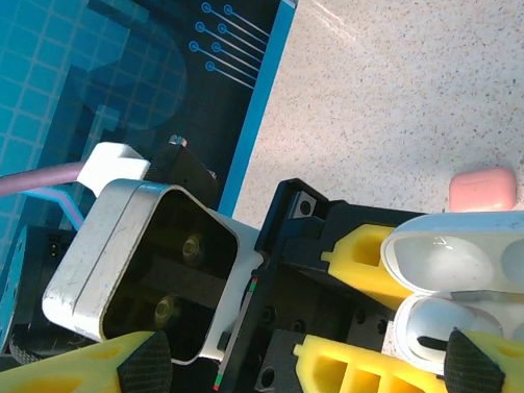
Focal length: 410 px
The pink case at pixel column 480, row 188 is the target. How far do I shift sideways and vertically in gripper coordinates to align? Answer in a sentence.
The gripper should go 0.161 metres right and 0.081 metres down.
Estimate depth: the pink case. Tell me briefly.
Looks like 0.368 metres.
